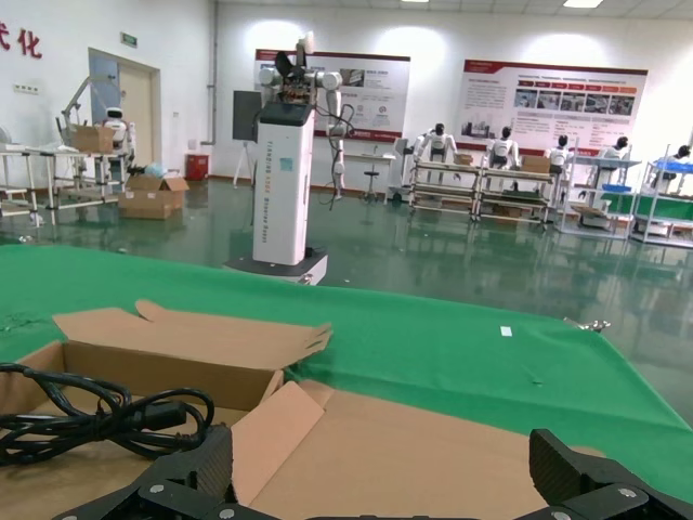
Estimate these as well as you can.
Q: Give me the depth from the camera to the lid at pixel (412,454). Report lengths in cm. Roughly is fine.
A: 39 cm.
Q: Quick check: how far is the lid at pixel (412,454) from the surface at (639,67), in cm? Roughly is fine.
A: 742 cm.
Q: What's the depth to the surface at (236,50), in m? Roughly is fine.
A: 6.77 m.
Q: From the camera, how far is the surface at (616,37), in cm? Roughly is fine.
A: 588 cm.
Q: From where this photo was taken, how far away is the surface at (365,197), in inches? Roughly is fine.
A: 269 in.
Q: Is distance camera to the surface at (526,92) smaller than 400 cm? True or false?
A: False.
